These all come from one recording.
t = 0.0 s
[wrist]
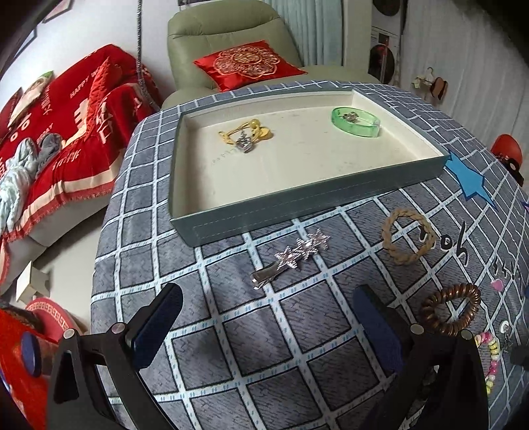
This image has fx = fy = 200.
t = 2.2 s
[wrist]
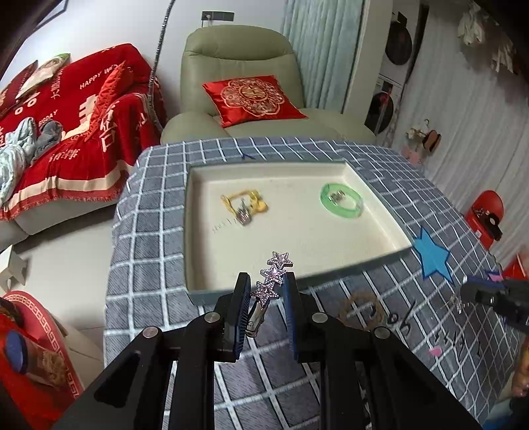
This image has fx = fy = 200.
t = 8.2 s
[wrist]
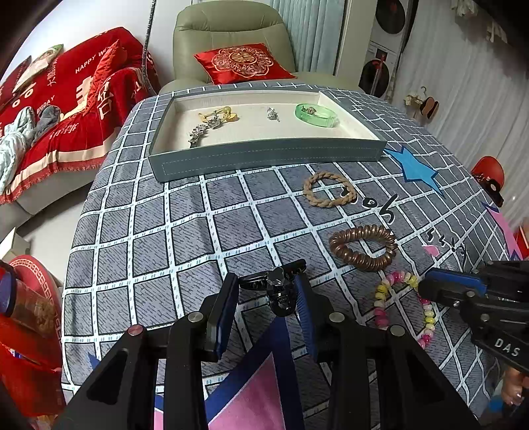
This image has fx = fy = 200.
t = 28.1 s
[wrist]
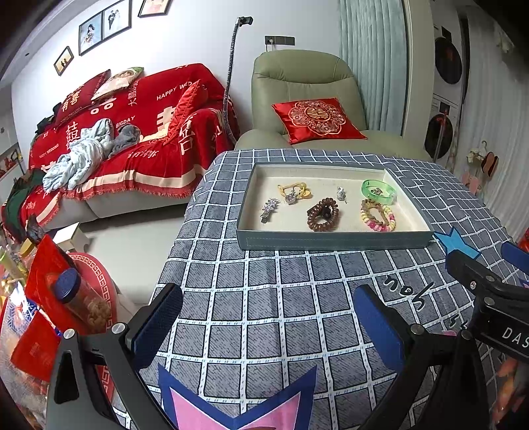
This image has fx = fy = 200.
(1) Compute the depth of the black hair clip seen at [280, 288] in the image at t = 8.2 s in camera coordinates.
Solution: 11.3 centimeters.
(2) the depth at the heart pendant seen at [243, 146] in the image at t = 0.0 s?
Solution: Estimated at 21.0 centimeters.
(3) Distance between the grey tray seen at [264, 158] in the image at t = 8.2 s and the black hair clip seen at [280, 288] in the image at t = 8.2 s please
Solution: Best guess: 14.2 centimeters.
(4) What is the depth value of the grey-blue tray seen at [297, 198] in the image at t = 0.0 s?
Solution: Close to 13.8 centimeters.
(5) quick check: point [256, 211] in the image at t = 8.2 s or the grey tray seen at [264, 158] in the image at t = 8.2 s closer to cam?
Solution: Point [256, 211] in the image at t = 8.2 s, by the look of it.
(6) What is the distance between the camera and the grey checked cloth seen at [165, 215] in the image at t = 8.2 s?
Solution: It's about 16.9 centimeters away.
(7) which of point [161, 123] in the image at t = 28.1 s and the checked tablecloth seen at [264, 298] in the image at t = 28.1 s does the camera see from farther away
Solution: Point [161, 123] in the image at t = 28.1 s, I'd say.
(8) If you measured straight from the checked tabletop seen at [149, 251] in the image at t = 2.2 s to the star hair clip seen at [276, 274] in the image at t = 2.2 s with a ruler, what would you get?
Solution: My estimate is 17.3 centimeters.
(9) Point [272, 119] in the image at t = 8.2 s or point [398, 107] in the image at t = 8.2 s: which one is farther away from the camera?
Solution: Point [398, 107] in the image at t = 8.2 s sits farther back.
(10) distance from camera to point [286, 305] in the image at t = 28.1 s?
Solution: The camera is 20.6 centimeters from point [286, 305] in the image at t = 28.1 s.
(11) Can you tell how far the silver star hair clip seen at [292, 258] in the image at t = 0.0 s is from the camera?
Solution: I'd say 13.8 centimeters.
